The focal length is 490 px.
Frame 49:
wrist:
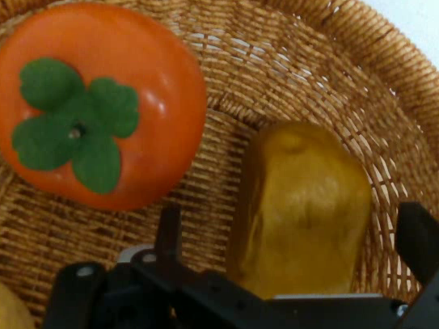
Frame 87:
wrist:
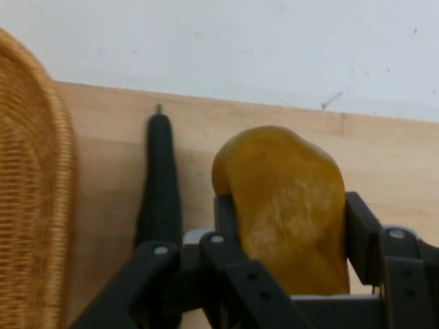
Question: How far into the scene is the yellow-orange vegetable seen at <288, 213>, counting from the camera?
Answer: 17.2 cm

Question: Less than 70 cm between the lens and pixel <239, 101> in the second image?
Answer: yes

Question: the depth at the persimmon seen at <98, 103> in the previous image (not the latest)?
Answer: 17.8 cm

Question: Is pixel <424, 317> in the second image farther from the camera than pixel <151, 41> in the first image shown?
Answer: no

